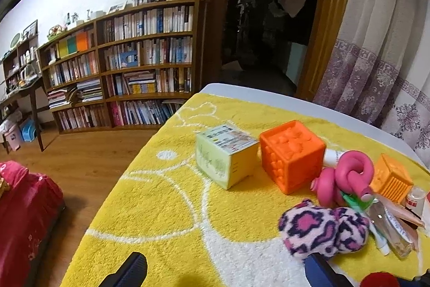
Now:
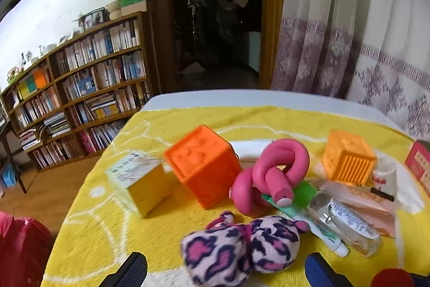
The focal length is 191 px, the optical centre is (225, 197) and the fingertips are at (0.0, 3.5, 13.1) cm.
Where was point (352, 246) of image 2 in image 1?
[393, 247]
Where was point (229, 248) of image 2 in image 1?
[332, 223]
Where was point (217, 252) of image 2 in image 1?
[324, 225]
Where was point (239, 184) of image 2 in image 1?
[324, 178]
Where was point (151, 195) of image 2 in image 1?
[242, 169]
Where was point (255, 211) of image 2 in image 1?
[330, 203]
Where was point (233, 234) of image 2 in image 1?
[333, 214]
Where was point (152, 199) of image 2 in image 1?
[241, 173]
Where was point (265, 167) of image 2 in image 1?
[348, 169]
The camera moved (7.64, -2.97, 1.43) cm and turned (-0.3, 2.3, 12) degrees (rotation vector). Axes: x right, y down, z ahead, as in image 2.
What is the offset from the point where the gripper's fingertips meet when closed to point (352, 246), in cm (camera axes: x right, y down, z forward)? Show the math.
Same point in image 1: (393, 247)
Lens distortion: too large to triangulate
Depth ≈ 14.1 cm
Right of the camera ≈ 11.4 cm
Down from the camera ≈ 4.4 cm
From the fingertips = (right, down, depth) - fingertips = (11.4, 4.4, 14.1) - (0.0, 3.5, 13.1) = (11.4, 0.9, 1.0) cm
Between the fingers? no
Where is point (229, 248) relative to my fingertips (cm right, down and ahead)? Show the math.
Same point in image 1: (332, 223)
Lens distortion: too large to triangulate
Depth ≈ 11.9 cm
Right of the camera = (x - centre x) × depth / focal length = (229 - 225) × 11.9 / 191 = 0.2 cm
Down from the camera = (y - centre y) × depth / focal length = (248 - 197) × 11.9 / 191 = 3.2 cm
From the fingertips = (right, down, depth) - fingertips = (0.2, 3.2, 11.9) - (0.0, 3.5, 13.1) = (0.2, -0.3, -1.2) cm
Between the fingers? yes
